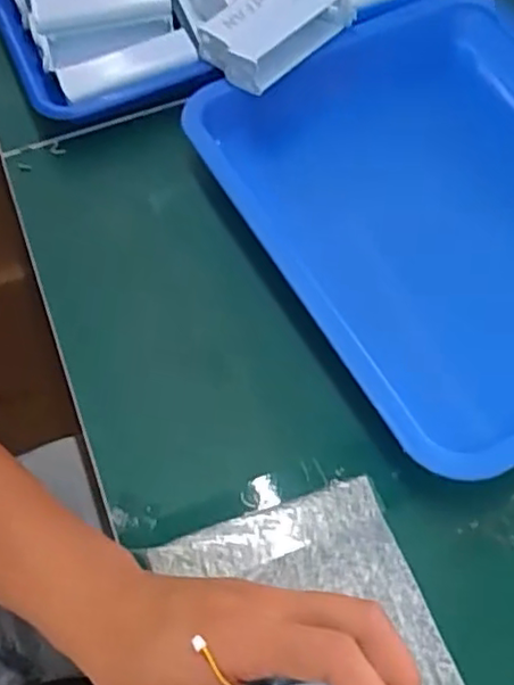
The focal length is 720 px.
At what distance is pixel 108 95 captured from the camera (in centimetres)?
54.8

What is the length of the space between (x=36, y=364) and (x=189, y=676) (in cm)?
69.1

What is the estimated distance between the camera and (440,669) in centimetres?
32.9

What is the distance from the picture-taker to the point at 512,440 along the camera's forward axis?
1.178 feet

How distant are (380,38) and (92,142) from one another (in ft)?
0.74

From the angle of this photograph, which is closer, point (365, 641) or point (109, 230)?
point (365, 641)

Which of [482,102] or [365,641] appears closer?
[365,641]

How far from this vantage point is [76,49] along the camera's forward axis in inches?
22.03

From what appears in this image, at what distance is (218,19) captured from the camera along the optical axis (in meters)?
0.51

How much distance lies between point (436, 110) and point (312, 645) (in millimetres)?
422

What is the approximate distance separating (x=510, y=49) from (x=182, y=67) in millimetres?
235

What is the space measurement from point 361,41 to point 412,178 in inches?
4.57

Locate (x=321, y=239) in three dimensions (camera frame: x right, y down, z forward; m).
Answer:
(0.058, -0.091, 0.648)

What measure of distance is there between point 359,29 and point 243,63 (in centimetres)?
11.1

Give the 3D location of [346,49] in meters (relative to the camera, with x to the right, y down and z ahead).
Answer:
(0.066, -0.214, 0.537)

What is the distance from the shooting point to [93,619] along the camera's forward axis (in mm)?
302

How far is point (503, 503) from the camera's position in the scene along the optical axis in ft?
1.23

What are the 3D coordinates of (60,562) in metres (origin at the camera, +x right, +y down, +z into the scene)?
(-0.087, 0.098, 0.320)

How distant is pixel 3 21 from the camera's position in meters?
0.59

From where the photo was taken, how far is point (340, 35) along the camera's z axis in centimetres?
53.5
